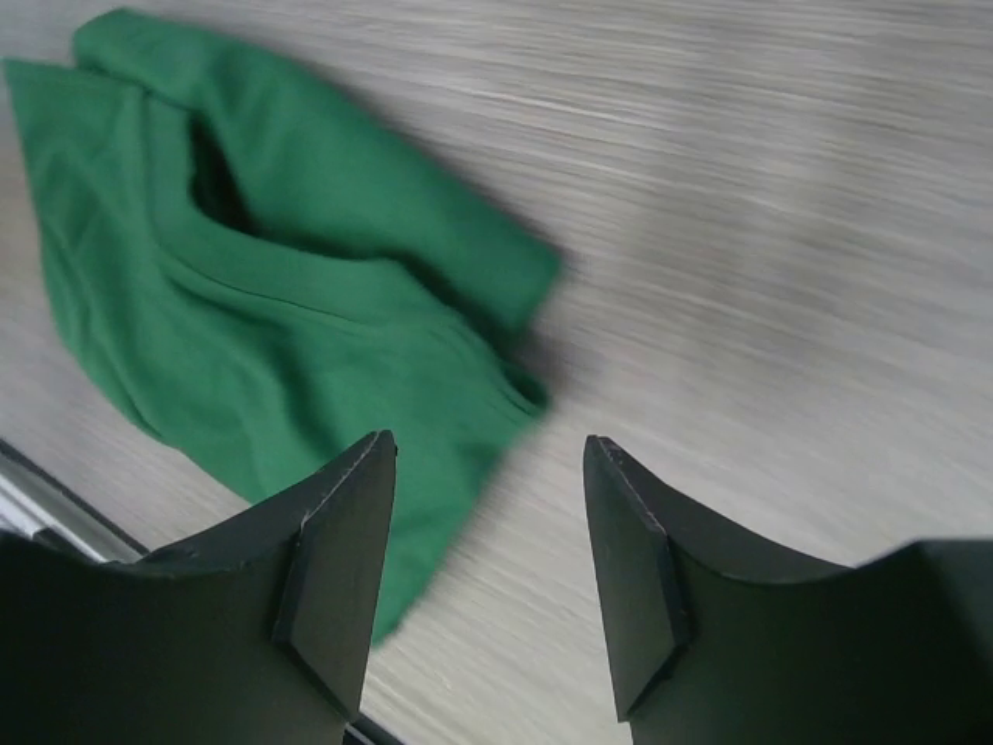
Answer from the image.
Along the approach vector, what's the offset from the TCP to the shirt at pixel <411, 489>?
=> 3.7 centimeters
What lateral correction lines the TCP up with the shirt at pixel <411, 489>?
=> 3.2 centimeters to the left
